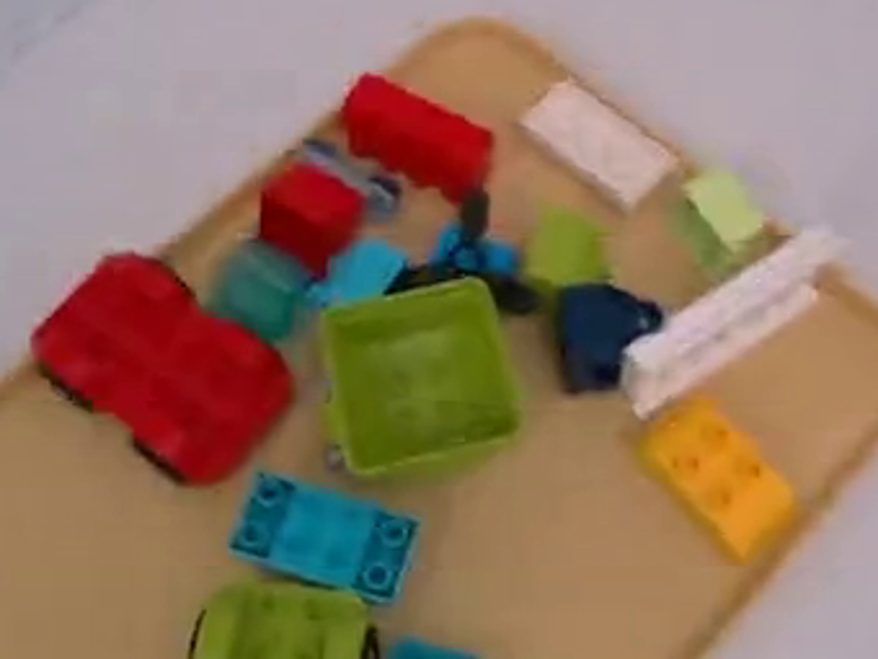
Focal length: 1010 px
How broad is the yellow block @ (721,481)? 36 mm
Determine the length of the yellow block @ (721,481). 60 mm
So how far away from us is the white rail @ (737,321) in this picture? 379 mm
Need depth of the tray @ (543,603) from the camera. 373 mm
